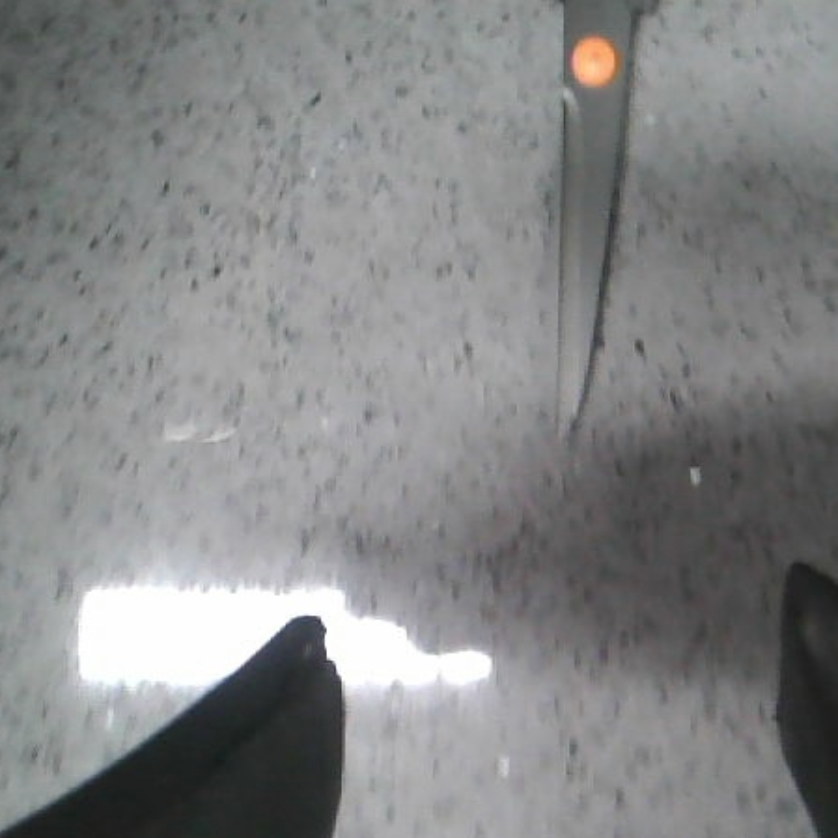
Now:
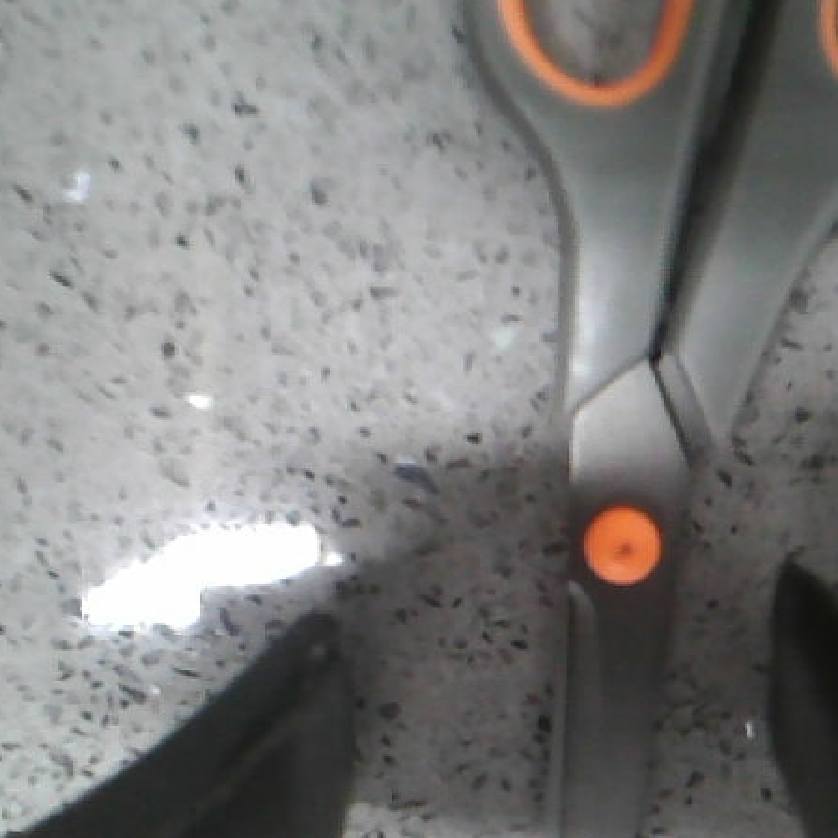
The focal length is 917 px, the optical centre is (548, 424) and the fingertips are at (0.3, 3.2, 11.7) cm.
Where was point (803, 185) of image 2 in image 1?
out of view
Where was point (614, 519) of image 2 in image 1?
[589, 40]
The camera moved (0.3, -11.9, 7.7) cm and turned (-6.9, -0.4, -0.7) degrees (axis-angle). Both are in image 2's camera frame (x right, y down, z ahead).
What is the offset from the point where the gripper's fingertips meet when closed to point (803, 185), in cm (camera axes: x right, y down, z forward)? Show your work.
In image 1: out of view, so can't triangulate
Depth ≈ 11.2 cm
Right of the camera = (x - centre x) * depth / focal length = (803 - 548) * 11.2 / 917 = 3.1 cm
Down from the camera = (y - centre y) * depth / focal length = (185 - 424) * 11.2 / 917 = -2.9 cm
Offset = (right, down, depth) - fingertips = (3.1, -2.9, 11.2) - (0.3, 3.2, 11.7) = (2.8, -6.1, -0.5) cm
Between the fingers? no
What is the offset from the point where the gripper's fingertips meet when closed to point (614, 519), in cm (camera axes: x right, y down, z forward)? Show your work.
In image 1: (589, 40)
Lens distortion: small
Corrected for the turn = (589, 40) rotated by (6.9, 0.4, 0.7) degrees = (604, -97)
Disparity in y = -97 - 519 = -616 px
Pixels from centre = -97 - 424 = -521 px
Depth = (focal length * move down - pixels from centre * move ahead) / disparity = (917 * (-11.9) - (-521) * 7.7) / (-616) = (-10912.3 - (-4011.7)) / (-616) = -6900.6 / (-616) = 11.2 cm
Right of the camera = (x - centre x) * depth / focal length = (614 - 548) * 11.2 / 917 = 0.8 cm
Down from the camera = (y - centre y) * depth / focal length = (519 - 424) * 11.2 / 917 = 1.2 cm
Offset = (right, down, depth) - fingertips = (0.8, 1.2, 11.2) - (0.3, 3.2, 11.7) = (0.5, -2.0, -0.5) cm
Between the fingers? no
